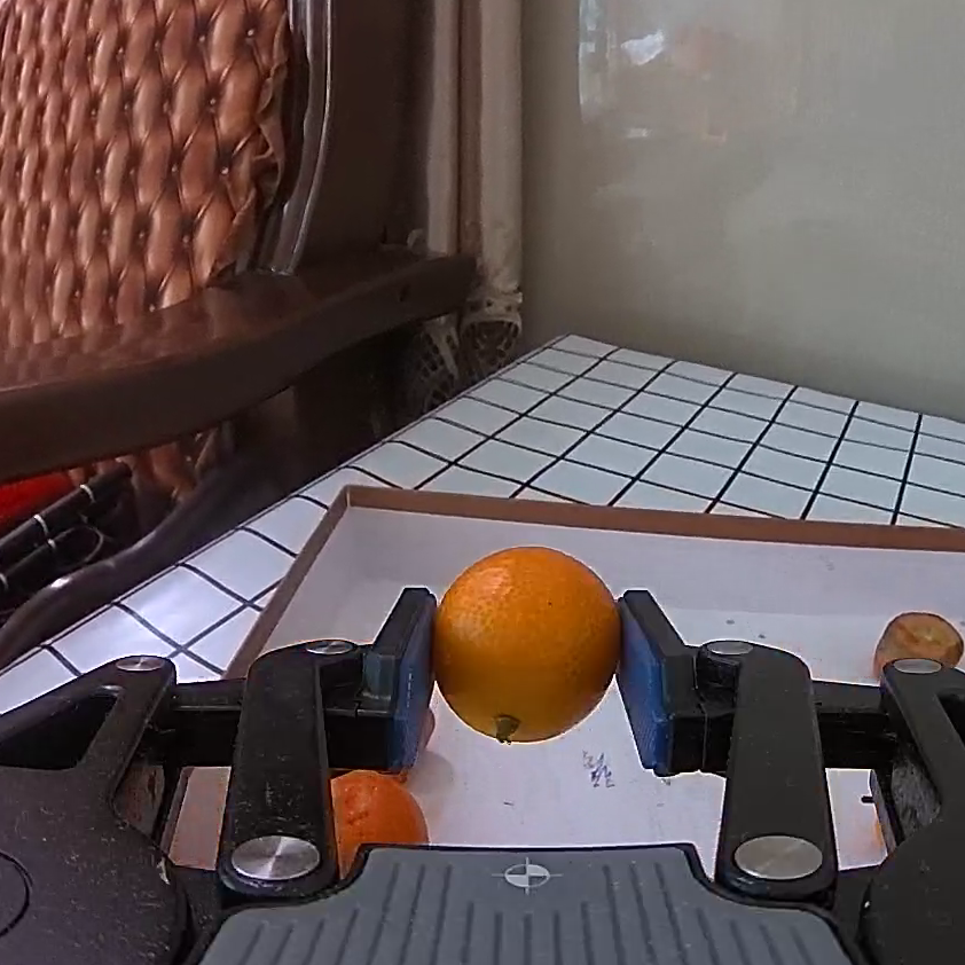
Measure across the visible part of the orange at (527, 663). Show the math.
Actual size ≈ 3.3 cm
Endpoints: (527, 547), (527, 743)
Apparent size = 743 - 547 = 196 px
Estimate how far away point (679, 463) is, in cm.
47.8
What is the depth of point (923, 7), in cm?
49.4
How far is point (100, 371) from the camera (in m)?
0.38
